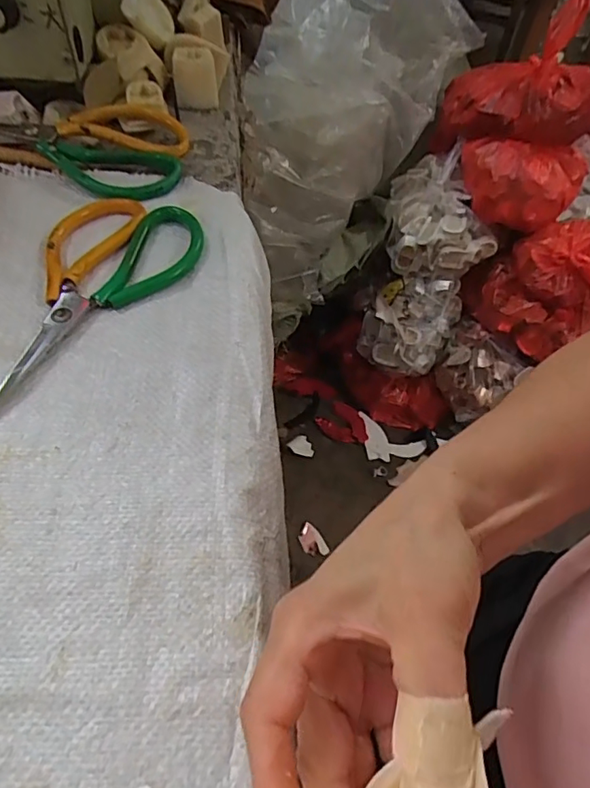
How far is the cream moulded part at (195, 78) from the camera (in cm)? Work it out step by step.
Edges: (189, 46), (198, 110)
True span ≈ 6.0 cm
Span in pixels = √((198 - 189)² + (110 - 46)²) = 65 px
Focal length ≈ 540 px
Distance = focal length · true span / span in pixels = 540 · 6.0 / 65 = 49.8 cm
